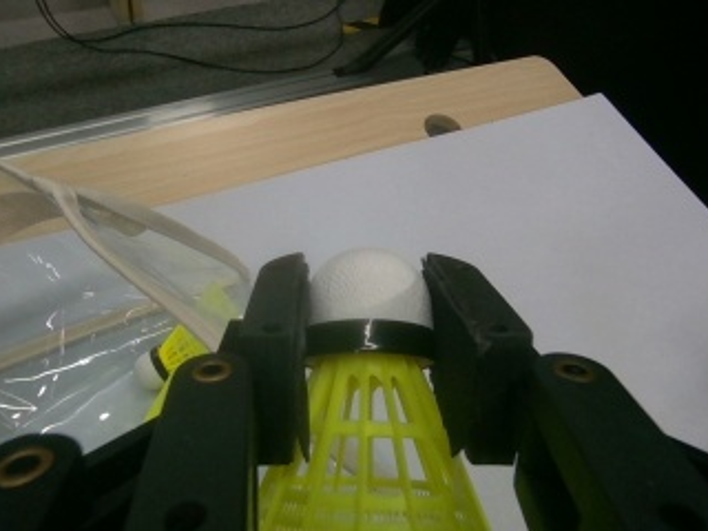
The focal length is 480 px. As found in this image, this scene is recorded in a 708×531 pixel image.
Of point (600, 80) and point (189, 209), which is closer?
point (189, 209)

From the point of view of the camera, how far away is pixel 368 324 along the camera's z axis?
0.295ft

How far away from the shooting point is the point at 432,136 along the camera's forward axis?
561 mm

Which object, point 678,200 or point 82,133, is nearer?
point 678,200

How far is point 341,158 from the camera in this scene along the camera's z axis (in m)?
0.506

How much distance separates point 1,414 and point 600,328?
0.490 meters

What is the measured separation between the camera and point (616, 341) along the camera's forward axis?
464 millimetres

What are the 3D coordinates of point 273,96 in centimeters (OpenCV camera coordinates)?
(-24.5, -51.0, 142.5)

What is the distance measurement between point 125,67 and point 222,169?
1119mm

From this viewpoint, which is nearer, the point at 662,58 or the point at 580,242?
the point at 580,242

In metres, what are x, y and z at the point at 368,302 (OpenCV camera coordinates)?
(0.003, 0.007, 0.091)

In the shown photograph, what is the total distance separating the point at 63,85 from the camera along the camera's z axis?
1.232 m

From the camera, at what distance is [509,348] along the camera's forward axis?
0.074 metres

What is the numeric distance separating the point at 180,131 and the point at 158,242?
0.793 feet

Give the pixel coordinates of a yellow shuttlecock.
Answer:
[366,290]

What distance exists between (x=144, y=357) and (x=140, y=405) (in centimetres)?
3.3

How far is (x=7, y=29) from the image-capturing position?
1258mm

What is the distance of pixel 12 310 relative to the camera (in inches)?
12.43
